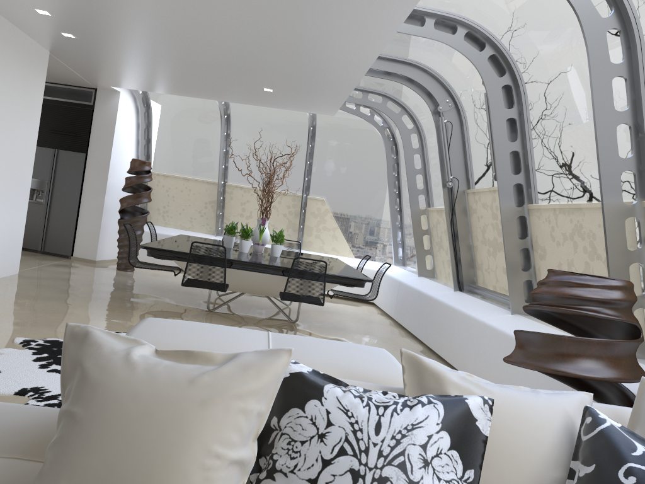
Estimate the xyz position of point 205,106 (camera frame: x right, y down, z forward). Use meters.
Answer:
(-2.08, -2.40, 9.89)

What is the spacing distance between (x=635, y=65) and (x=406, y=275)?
5304mm

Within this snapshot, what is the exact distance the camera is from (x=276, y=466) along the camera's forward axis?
4.08ft

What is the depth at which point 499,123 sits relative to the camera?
16.5 ft

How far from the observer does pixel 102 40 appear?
6214 millimetres

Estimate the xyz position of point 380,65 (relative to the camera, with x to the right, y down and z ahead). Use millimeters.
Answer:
(661, -2006, 6342)

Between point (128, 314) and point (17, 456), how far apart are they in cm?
447

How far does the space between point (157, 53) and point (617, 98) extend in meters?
4.88

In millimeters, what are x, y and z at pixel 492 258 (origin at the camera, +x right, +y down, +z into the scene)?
(1833, 180, 6009)

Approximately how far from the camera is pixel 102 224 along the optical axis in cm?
939

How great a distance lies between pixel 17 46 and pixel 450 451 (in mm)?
6860

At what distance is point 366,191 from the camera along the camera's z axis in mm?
9928

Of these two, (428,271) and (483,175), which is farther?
(428,271)

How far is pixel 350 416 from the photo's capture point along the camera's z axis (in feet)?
4.21

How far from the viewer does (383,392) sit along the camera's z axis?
1426 millimetres

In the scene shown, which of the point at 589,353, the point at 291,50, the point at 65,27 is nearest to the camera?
the point at 589,353

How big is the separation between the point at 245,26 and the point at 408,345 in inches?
156

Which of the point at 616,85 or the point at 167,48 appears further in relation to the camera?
the point at 167,48

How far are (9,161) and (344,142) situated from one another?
521 cm

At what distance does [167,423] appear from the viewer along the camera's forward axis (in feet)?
3.87

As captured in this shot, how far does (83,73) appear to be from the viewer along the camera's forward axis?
325 inches

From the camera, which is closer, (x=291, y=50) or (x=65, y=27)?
(x=291, y=50)

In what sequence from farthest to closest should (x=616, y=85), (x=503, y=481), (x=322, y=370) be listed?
(x=616, y=85) → (x=322, y=370) → (x=503, y=481)
